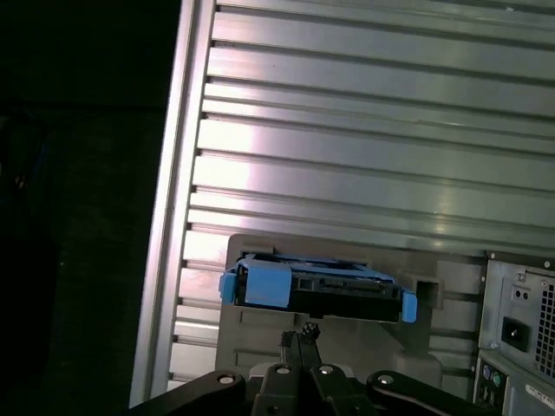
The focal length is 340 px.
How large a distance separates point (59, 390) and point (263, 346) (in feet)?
3.94

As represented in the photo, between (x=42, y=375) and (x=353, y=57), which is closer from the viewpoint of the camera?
(x=353, y=57)

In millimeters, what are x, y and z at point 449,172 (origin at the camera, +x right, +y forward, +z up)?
(183, 363, 42)

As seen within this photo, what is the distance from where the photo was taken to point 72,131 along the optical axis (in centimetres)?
119.6

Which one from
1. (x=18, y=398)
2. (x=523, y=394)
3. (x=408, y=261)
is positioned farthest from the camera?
(x=18, y=398)

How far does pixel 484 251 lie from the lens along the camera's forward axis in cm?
36.0

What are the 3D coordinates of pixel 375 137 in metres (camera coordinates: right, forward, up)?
(0.105, 0.364, 0.079)

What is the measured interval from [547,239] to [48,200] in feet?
4.50

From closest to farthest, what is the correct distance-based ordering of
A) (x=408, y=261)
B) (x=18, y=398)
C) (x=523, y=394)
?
(x=523, y=394), (x=408, y=261), (x=18, y=398)

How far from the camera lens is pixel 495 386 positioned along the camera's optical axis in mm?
316

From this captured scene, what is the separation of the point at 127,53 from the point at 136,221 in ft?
1.96

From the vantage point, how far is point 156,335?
1.198ft

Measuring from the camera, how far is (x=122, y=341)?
1.18 metres

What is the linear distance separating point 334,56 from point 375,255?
0.22 meters

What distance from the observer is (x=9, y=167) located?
3.305ft

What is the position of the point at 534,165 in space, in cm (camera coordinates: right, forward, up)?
(27.5, 36.3, 4.9)

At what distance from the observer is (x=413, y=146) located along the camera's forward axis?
36.4 centimetres

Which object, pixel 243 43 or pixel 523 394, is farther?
pixel 243 43

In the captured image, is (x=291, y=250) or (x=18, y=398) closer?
(x=291, y=250)

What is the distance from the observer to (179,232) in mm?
362

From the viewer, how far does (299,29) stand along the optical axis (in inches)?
14.45

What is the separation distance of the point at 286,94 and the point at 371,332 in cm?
25.7

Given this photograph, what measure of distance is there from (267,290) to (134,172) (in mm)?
1117
